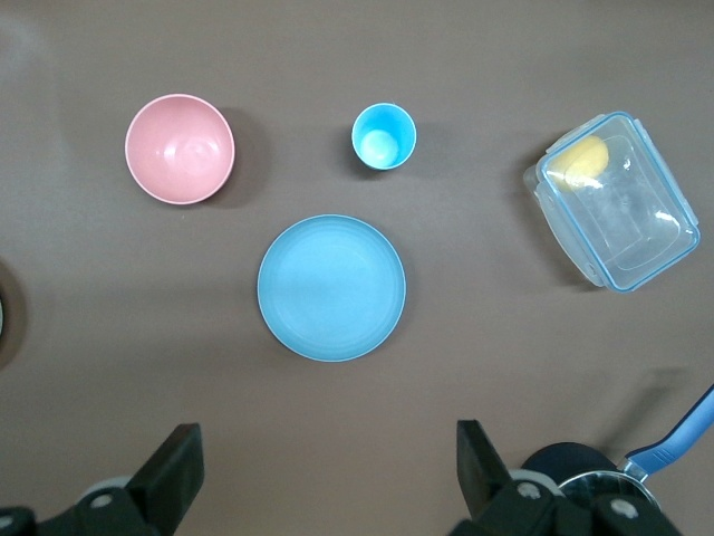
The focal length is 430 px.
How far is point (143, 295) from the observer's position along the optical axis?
60.1 centimetres

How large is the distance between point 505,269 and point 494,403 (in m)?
0.194

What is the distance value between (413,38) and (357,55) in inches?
3.09

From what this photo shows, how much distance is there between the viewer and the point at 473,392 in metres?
0.618

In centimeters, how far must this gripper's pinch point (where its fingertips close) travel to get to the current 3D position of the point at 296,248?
44.9

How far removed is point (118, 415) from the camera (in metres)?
0.611

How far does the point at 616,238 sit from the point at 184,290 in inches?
23.12

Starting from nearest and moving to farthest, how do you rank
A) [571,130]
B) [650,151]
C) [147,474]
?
[147,474], [650,151], [571,130]

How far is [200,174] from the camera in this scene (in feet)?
1.904

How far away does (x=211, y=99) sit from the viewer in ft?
1.909

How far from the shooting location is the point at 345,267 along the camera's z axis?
0.600 meters

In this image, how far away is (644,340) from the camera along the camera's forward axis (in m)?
0.615

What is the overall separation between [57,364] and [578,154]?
0.764m

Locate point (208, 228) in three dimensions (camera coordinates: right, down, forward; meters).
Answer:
(-0.210, -0.057, 0.595)

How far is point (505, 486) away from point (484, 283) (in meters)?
0.520

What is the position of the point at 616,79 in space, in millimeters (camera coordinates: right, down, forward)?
(352, -260, 586)

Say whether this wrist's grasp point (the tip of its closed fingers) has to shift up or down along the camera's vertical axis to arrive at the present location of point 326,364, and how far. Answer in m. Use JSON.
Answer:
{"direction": "down", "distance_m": 0.074}

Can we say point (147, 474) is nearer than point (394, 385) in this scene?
Yes

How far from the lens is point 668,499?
637mm

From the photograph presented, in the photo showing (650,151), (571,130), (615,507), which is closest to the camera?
(615,507)

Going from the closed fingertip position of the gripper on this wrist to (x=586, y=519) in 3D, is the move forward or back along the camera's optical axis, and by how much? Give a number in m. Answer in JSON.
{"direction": "back", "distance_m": 0.064}

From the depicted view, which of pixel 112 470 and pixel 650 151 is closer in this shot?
pixel 650 151

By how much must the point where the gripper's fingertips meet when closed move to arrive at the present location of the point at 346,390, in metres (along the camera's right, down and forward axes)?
(-0.008, 0.112, 0.450)

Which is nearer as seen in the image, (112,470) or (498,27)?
(498,27)

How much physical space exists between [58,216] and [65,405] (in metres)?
0.269

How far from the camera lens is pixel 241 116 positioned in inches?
22.98

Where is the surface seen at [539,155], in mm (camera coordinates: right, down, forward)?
(248, -157, 594)
